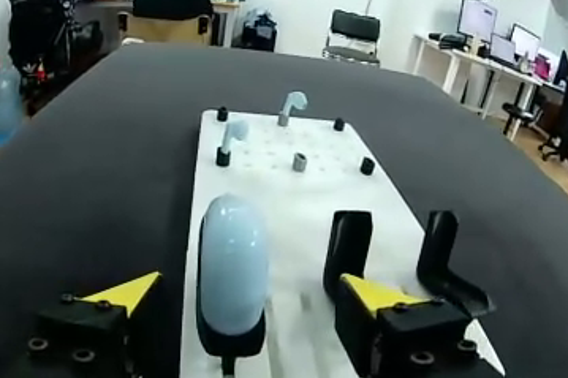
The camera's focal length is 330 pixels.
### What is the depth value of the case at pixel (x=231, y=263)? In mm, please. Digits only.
105

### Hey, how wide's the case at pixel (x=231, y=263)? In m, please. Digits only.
0.025

